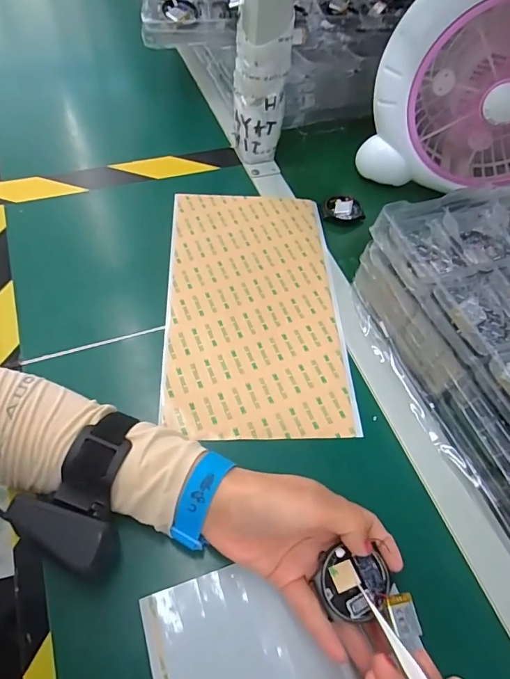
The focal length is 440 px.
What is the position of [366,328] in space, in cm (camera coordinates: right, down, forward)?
(10.8, -1.1, 42.1)

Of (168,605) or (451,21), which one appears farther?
(451,21)

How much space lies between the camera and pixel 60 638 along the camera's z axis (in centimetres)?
27.8

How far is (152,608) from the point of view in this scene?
11.38 inches

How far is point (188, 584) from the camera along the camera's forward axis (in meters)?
0.298

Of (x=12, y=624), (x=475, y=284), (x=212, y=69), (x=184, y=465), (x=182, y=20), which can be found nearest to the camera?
(x=184, y=465)

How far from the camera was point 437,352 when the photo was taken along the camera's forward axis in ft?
1.135

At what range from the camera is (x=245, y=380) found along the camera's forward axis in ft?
1.266

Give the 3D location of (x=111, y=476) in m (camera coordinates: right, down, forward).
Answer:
(-0.091, 0.087, 0.277)

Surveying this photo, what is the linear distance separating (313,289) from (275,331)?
0.068m

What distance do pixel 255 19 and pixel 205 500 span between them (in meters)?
0.448

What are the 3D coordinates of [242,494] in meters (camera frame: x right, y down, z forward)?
(-0.007, 0.095, 0.265)

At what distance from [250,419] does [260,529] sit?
0.113 metres

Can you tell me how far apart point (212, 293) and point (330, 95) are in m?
0.346

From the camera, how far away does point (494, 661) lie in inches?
12.16

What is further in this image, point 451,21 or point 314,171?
point 314,171

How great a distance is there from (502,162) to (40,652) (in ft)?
2.220

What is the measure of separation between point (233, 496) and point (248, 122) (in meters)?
0.419

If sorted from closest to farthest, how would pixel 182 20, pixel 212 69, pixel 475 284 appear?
pixel 475 284, pixel 182 20, pixel 212 69

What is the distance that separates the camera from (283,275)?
0.455 meters

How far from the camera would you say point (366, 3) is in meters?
0.586

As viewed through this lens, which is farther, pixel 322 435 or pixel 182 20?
pixel 182 20

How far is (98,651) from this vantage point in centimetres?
28.0
